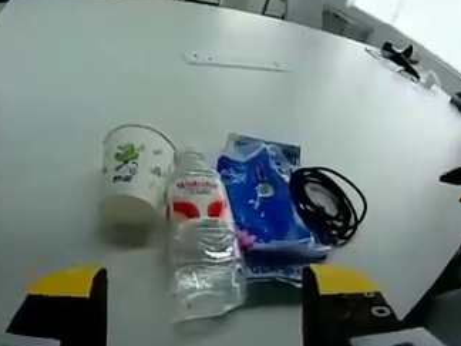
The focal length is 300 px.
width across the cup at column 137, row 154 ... 6 cm
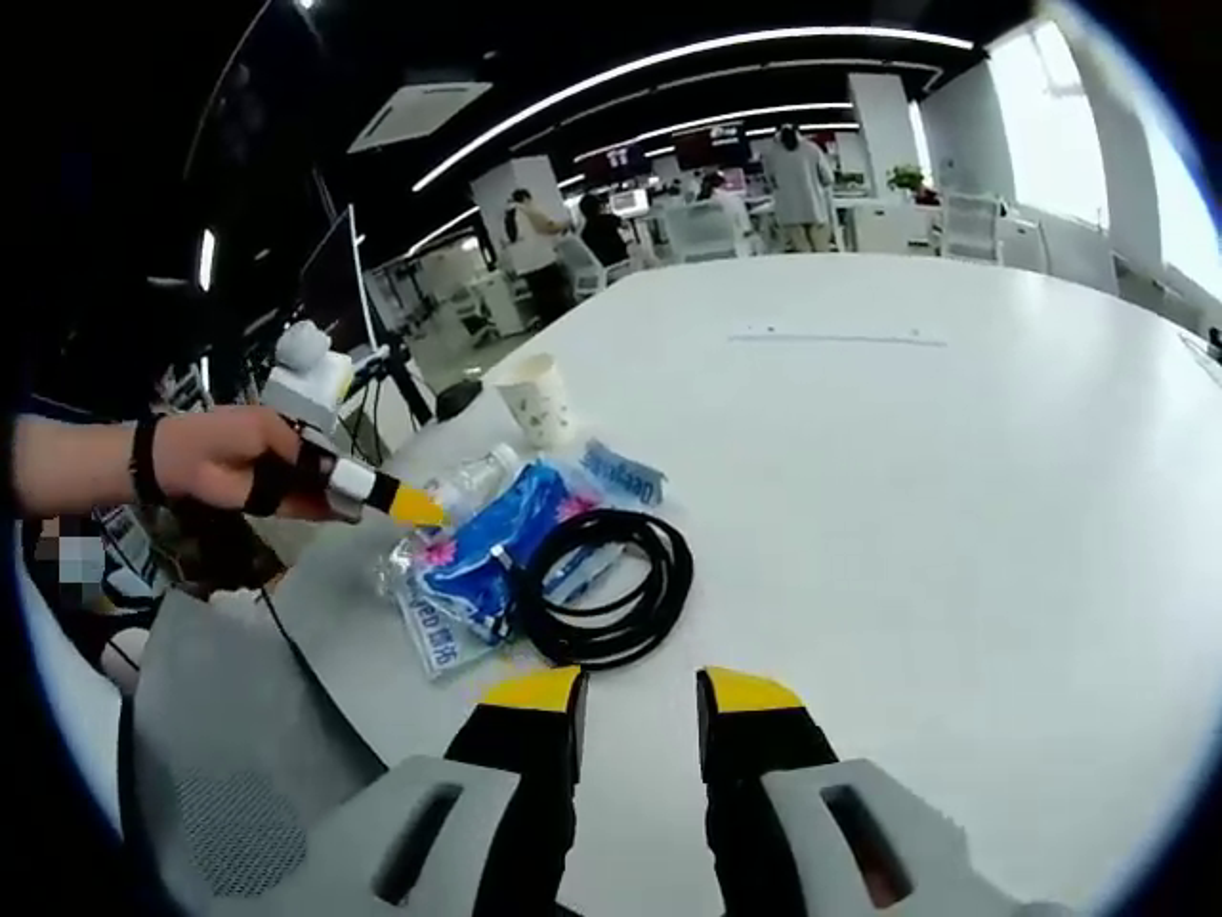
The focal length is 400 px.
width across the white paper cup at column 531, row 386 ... 6 cm
